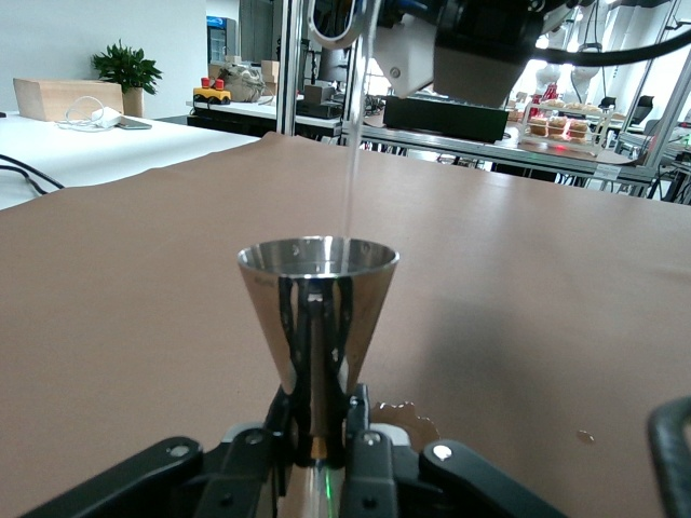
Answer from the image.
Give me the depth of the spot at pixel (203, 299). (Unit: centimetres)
It's roughly 36.8 cm from the lens.
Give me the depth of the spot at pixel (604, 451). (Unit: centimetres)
It's roughly 26.2 cm from the lens.
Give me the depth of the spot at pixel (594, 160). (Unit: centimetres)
It's roughly 159.6 cm from the lens.
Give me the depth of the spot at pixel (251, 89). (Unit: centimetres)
It's roughly 204.4 cm from the lens.
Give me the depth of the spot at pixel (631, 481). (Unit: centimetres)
It's roughly 24.3 cm from the lens.
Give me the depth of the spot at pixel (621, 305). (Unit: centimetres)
It's roughly 45.4 cm from the lens.
